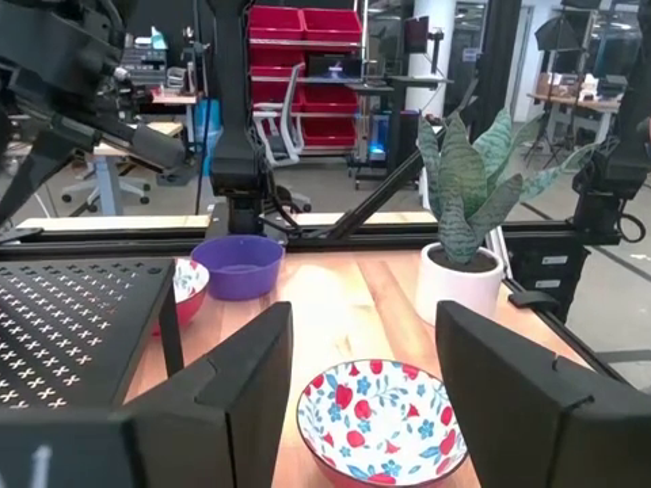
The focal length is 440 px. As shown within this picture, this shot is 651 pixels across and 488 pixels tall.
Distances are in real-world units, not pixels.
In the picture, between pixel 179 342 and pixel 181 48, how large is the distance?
377.4 centimetres

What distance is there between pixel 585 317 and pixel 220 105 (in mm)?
2215

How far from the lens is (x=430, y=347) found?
471mm

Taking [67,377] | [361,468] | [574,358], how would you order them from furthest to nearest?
[574,358] → [361,468] → [67,377]

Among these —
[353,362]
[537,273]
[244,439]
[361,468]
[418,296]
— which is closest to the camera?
[244,439]

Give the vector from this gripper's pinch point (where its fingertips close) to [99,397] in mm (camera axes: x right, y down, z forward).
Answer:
(-114, 50, 89)

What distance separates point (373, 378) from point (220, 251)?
326 millimetres

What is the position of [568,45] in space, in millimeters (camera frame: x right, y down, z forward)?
(2242, -1830, 4014)

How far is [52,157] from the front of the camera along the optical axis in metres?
0.278

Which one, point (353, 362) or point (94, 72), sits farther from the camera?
point (353, 362)

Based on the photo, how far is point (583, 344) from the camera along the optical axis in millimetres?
481

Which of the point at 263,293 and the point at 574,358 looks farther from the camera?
the point at 263,293

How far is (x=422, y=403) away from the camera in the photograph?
0.341 m

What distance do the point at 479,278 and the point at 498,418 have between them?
417 mm

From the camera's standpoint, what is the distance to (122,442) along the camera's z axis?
3.5 centimetres

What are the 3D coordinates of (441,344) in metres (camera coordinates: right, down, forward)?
(0.027, 0.024, 0.102)

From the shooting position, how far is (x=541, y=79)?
13.949ft

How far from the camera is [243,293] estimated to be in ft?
1.788

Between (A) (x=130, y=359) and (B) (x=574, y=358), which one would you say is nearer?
(A) (x=130, y=359)

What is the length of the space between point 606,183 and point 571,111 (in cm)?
384.0

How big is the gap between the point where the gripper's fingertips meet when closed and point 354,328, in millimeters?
398

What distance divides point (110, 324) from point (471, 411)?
8.96 inches

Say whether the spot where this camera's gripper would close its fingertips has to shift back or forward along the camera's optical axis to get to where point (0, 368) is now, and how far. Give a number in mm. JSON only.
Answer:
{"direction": "forward", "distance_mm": 108}

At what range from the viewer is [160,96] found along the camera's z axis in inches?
127.11

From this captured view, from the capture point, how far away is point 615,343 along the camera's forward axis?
198.7cm

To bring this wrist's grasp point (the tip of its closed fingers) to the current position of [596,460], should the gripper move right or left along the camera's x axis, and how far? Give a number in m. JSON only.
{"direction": "right", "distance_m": 0.022}

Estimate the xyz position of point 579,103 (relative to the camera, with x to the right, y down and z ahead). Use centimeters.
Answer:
(219.9, -121.4, 376.8)
